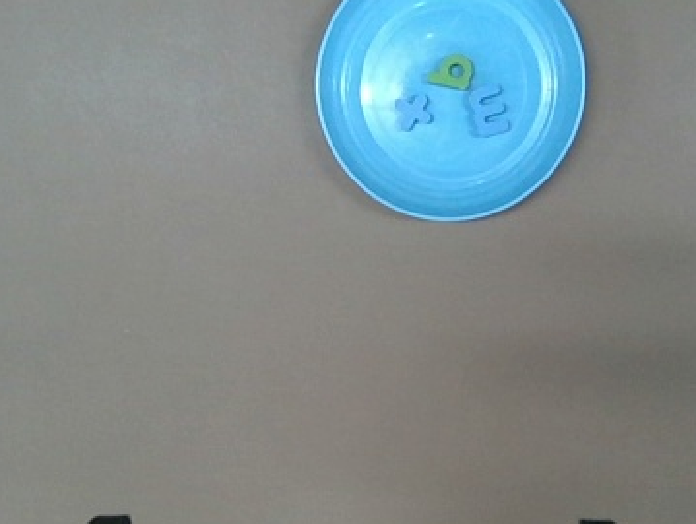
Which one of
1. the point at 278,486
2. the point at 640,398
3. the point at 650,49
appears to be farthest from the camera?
the point at 278,486

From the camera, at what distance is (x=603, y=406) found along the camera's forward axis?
59.5cm

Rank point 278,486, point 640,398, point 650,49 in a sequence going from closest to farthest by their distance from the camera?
1. point 650,49
2. point 640,398
3. point 278,486

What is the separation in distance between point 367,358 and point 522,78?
0.25 meters

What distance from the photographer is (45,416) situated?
2.128 feet

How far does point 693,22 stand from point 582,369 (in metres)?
0.28

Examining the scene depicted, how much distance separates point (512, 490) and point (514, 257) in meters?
0.20

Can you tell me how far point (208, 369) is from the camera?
62.7 cm

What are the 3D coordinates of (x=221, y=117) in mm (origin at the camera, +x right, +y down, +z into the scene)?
(-97, -112, 596)

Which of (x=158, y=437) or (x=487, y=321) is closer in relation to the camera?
(x=487, y=321)

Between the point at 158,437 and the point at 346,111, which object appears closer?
the point at 346,111

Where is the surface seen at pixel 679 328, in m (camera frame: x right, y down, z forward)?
(0.265, 0.053, 0.581)

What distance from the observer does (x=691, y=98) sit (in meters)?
0.56

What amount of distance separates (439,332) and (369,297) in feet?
0.21

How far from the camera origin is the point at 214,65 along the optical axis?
1.939ft

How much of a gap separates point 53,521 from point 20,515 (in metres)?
0.03

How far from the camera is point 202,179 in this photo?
0.60 m

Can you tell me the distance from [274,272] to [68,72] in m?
0.22

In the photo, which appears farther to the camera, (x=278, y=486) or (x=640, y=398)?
(x=278, y=486)

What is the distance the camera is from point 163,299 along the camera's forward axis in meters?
0.62

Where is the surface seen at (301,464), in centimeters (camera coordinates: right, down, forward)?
(-3.8, 17.0, 63.0)

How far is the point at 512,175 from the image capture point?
1.850 ft

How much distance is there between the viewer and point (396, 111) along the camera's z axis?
22.55 inches
